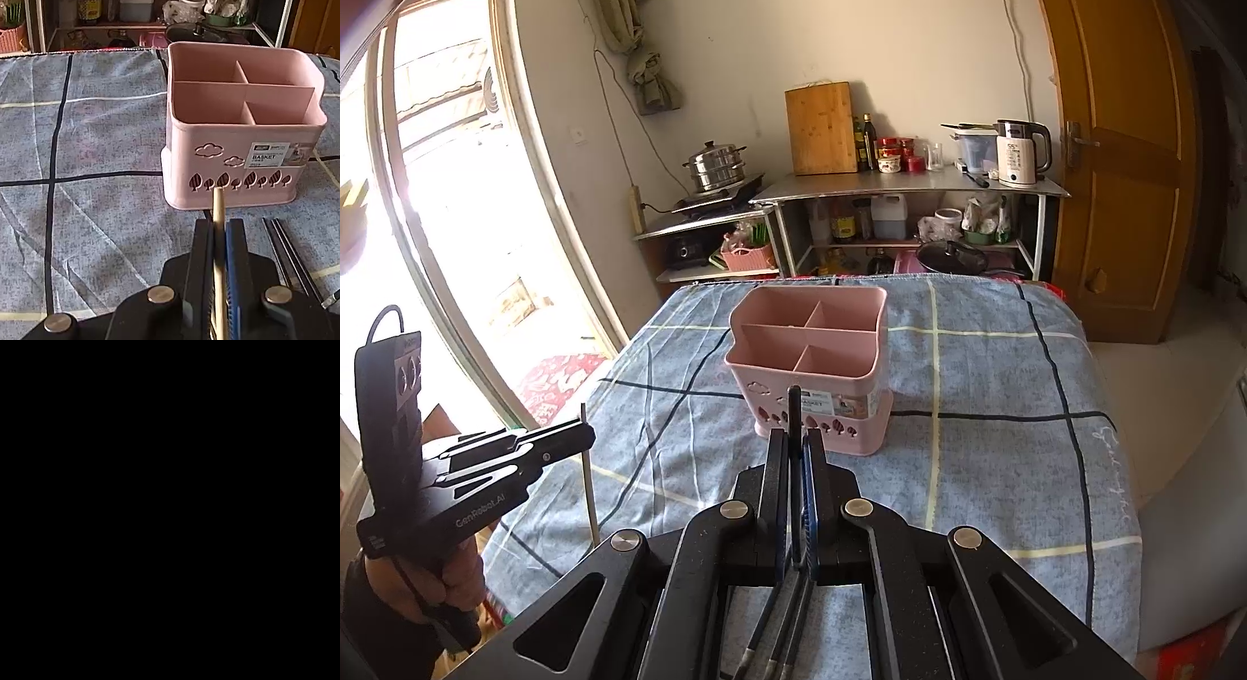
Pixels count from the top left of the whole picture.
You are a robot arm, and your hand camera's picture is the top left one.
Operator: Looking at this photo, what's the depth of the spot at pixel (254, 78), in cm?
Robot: 34.0
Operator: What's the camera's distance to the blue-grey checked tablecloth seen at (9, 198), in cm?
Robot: 33.8
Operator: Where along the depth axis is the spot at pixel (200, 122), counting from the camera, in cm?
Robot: 31.5
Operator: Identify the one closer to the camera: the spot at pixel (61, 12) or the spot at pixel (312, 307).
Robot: spot at pixel (312, 307)
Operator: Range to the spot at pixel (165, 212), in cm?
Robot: 34.2
